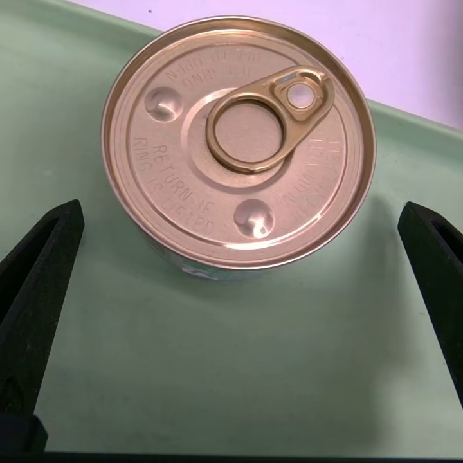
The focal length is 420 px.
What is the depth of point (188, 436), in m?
0.115
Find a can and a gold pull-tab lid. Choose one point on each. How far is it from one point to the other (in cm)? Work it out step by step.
Can: pixel (238, 134), depth ≈ 10.1 cm
Gold pull-tab lid: pixel (267, 90), depth ≈ 10.2 cm
Difference across the image ≈ 1.3 cm
Depth difference = 10.2 - 10.1 = 0.1 cm
Distance = sqrt(difference across the image^2 + depth difference^2) = sqrt(1.3^2 + 0.1^2) = 1.3 cm
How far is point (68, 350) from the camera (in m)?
0.120
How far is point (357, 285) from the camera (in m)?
0.129
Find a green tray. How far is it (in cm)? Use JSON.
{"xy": [281, 364], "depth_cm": 12.2}
